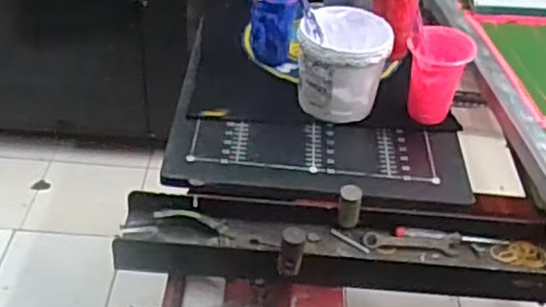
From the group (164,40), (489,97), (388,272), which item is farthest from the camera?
(164,40)

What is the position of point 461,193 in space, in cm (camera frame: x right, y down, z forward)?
(23.8, 5.0, 85.2)

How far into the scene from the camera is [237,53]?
1.039 m

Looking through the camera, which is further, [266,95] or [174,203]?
[266,95]

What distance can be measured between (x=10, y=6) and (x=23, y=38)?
0.099 metres

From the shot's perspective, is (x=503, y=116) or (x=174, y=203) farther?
(x=503, y=116)

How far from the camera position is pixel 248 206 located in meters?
0.790

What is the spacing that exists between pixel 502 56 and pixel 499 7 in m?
0.188

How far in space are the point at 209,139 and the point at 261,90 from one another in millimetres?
127

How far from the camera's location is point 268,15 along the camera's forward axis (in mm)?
986

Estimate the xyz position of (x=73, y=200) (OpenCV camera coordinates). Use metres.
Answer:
(-0.549, 0.130, 1.859)

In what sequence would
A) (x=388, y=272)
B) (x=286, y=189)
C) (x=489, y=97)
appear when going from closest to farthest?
(x=388, y=272) < (x=286, y=189) < (x=489, y=97)

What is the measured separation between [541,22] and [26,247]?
1.322 m

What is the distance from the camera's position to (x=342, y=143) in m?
0.904

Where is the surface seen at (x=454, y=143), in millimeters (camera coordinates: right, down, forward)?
(246, -14, 913)

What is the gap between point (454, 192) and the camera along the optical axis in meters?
0.853

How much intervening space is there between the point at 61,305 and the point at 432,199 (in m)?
1.125

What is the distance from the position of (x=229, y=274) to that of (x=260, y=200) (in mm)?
112

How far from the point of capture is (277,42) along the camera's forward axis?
1009 millimetres

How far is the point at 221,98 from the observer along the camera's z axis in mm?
954

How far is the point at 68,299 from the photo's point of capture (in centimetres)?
166.9

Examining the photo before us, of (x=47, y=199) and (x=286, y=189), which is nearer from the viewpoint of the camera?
(x=286, y=189)

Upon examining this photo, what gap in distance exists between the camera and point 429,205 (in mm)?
848
